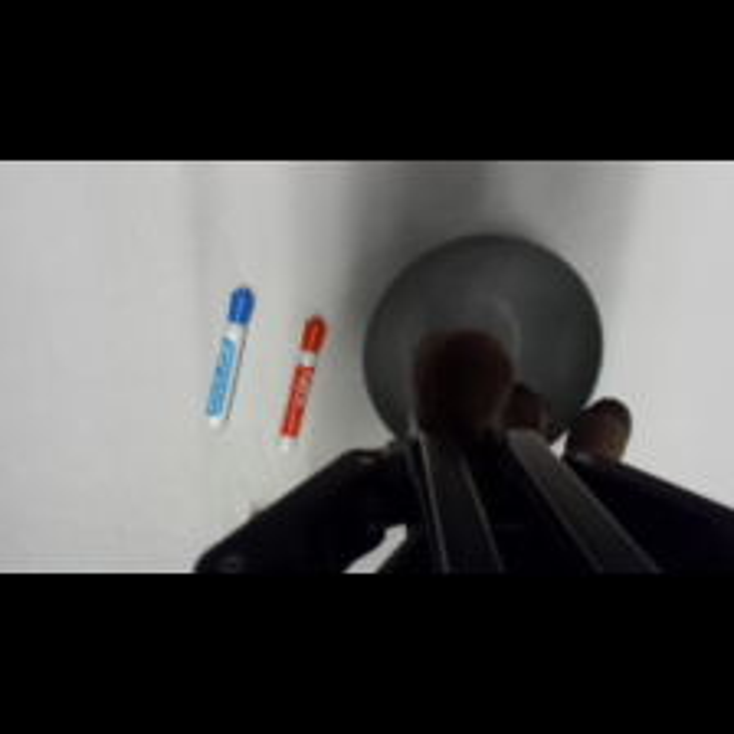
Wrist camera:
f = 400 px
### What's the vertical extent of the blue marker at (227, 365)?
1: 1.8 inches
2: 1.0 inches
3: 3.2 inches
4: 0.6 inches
4: 0.6 inches

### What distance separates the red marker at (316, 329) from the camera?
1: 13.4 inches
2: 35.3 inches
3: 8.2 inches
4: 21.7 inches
1: 13.4 inches

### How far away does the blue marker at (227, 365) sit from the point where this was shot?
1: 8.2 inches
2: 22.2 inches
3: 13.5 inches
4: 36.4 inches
3: 13.5 inches

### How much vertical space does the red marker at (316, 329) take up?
0.6 inches

